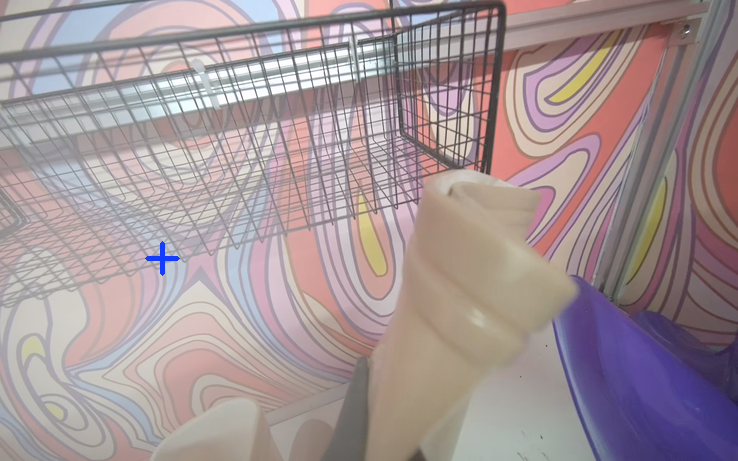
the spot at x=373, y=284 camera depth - 41.2 centimeters
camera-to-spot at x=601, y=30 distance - 29.3 centimeters
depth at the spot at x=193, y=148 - 27.9 centimeters
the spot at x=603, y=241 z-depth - 50.7 centimeters
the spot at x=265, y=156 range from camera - 30.0 centimeters
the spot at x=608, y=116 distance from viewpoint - 39.1 centimeters
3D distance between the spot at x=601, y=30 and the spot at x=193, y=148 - 47.3 centimeters
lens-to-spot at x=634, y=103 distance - 39.1 centimeters
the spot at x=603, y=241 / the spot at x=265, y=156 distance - 62.5 centimeters
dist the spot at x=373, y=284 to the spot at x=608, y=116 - 43.2 centimeters
